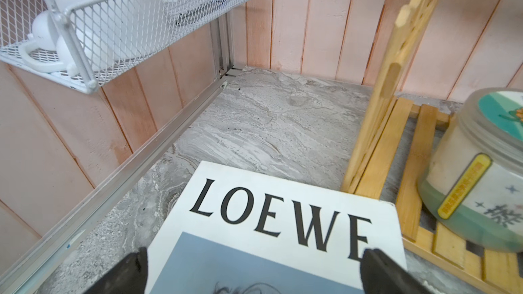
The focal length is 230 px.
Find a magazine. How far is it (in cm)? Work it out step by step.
Pixel: (260, 242)
Edges: (151, 244), (402, 244)
Apparent size = 402 - 151 = 251 px
Real size ≈ 17.7 cm
Distance = focal length * real size / apparent size = 230 * 17.7 / 251 = 16.2 cm
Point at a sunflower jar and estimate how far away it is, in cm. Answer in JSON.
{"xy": [502, 180], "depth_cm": 14.7}
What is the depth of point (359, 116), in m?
0.331
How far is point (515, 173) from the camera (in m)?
0.140
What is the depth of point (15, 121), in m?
0.217
